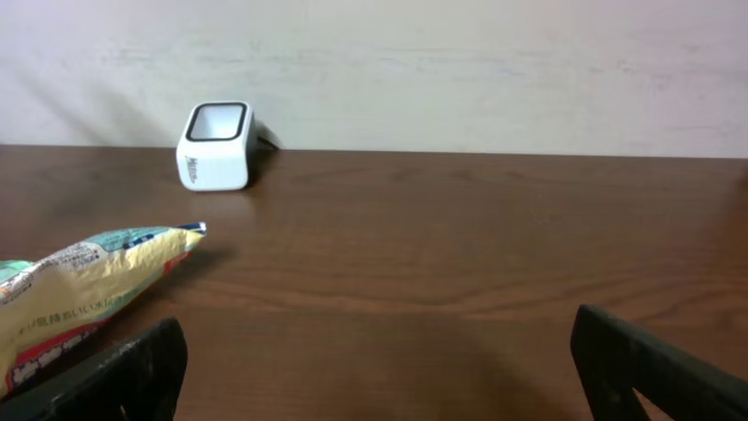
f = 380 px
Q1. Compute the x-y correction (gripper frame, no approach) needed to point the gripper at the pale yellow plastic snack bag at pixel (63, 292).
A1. left: 204 mm, down: 82 mm

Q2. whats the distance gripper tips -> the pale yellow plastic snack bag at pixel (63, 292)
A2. 255 mm

